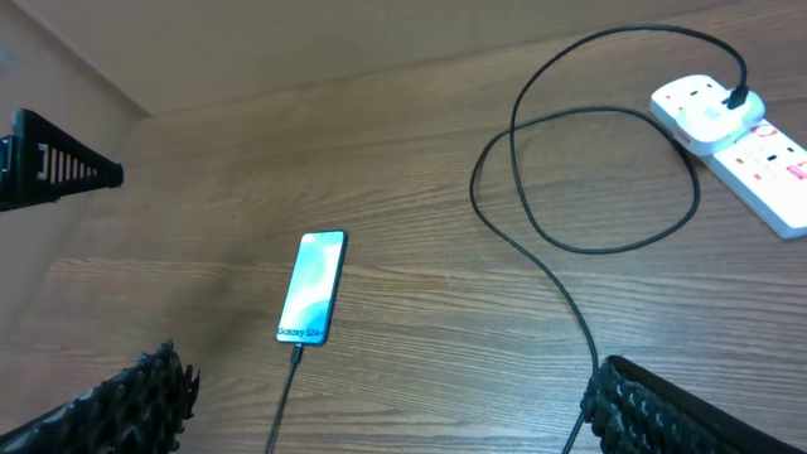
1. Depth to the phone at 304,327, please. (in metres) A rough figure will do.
0.52m
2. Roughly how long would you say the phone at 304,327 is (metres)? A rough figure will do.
0.15m
